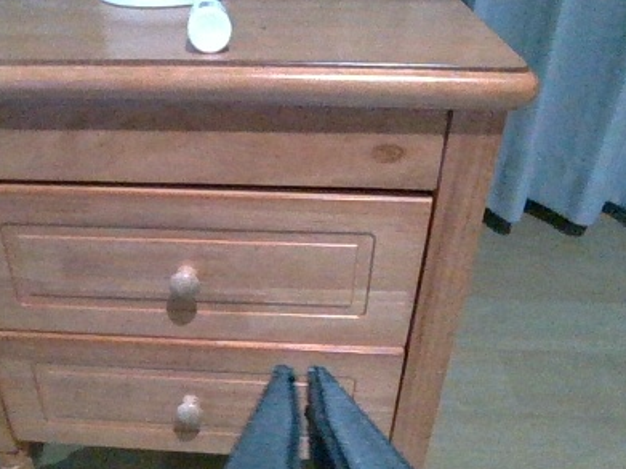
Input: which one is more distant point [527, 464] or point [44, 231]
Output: Point [527, 464]
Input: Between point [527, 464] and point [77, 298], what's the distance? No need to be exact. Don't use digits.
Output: Fifty-seven centimetres
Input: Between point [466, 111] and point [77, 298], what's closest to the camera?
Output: Point [466, 111]
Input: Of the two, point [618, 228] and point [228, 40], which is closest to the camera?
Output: Point [228, 40]
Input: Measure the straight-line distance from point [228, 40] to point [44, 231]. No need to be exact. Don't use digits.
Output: Twenty-two centimetres
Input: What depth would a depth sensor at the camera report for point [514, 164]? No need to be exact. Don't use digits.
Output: One hundred eighteen centimetres
